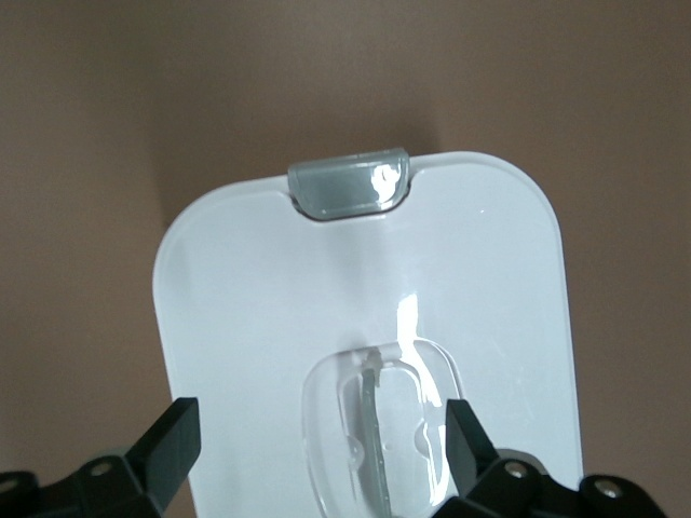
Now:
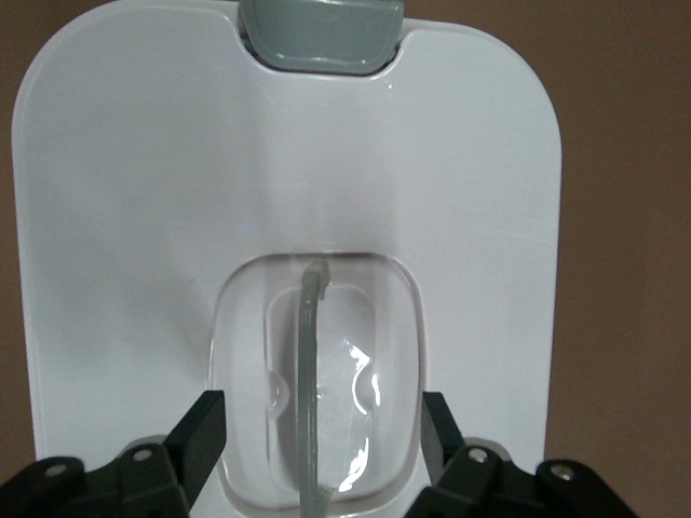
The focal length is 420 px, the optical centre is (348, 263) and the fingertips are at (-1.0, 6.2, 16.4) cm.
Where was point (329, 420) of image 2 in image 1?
[396, 467]
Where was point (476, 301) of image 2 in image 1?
[502, 364]
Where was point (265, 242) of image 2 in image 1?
[331, 344]
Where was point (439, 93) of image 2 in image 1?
[447, 211]
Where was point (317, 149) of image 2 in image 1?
[360, 272]
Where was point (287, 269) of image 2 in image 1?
[350, 360]
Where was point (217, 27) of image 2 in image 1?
[276, 202]
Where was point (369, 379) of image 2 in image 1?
[424, 433]
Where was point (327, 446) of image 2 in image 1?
[397, 486]
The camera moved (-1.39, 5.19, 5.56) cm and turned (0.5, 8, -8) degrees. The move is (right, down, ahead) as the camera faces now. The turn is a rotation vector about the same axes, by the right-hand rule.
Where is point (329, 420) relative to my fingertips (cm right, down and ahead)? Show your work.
Same point in image 1: (396, 467)
Lens distortion: small
Without the rotation = (396, 467) rotated by (-0.5, -8, 8) degrees = (308, 472)
Shift in y = 472 - 420 = 52 px
Pixels from centre = 472 - 263 = 209 px
Depth = (focal length · move down - pixels from centre · move ahead) / shift = (420 · 5.19 - 209 · 5.56) / 52 = (2179.8 - 1162.04) / 52 = 1017.76 / 52 = 19.6 cm
Right of the camera = (x - centre x) · depth / focal length = (329 - 348) · 19.6 / 420 = -0.9 cm
Down from the camera = (y - centre y) · depth / focal length = (420 - 263) · 19.6 / 420 = 7.3 cm
From the fingertips = (right, down, depth) - fingertips = (-0.9, 7.3, 19.6) - (-1.0, 6.2, 16.4) = (0.1, 1.1, 3.2) cm
Between the fingers? no
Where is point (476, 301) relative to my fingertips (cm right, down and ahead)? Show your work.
Same point in image 1: (502, 364)
Lens distortion: small
Without the rotation = (502, 364) rotated by (-0.5, -8, 8) degrees = (424, 380)
Shift in y = 380 - 301 = 79 px
Pixels from centre = 380 - 263 = 117 px
Depth = (focal length · move down - pixels from centre · move ahead) / shift = (420 · 5.19 - 117 · 5.56) / 79 = (2179.8 - 650.52) / 79 = 1529.28 / 79 = 19.4 cm
Right of the camera = (x - centre x) · depth / focal length = (476 - 348) · 19.4 / 420 = 5.9 cm
Down from the camera = (y - centre y) · depth / focal length = (301 - 263) · 19.4 / 420 = 1.8 cm
From the fingertips = (right, down, depth) - fingertips = (5.9, 1.8, 19.4) - (-1.0, 6.2, 16.4) = (6.9, -4.4, 3.0) cm
Between the fingers? no
